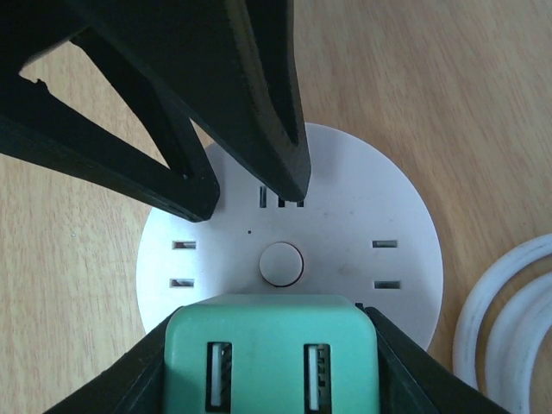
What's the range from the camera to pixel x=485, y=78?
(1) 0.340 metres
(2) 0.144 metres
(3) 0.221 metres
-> 2
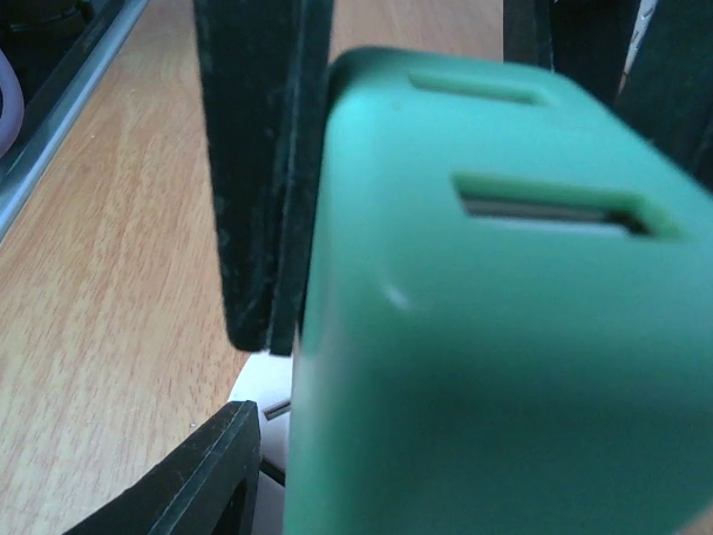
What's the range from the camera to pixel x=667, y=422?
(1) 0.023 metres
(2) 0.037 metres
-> 1
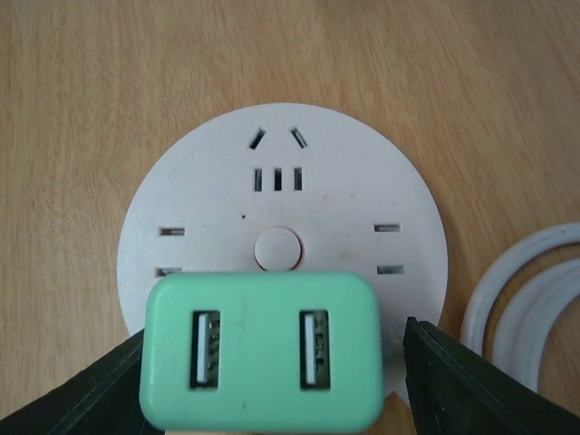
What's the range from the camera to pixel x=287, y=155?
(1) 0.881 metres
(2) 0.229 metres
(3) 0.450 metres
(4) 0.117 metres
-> 4
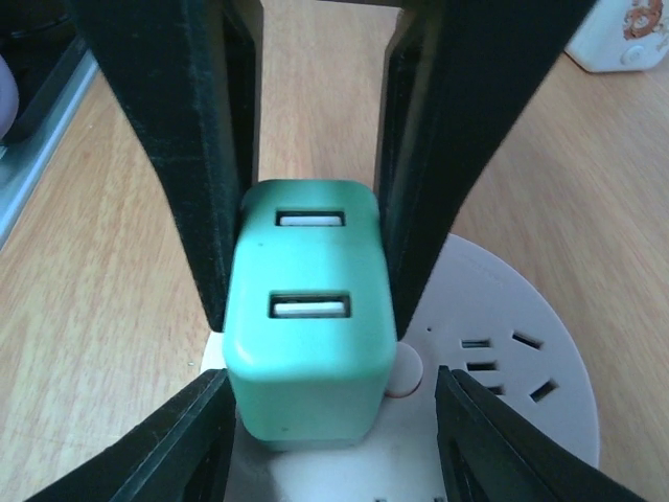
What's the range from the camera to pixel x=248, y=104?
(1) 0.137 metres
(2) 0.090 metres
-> 2
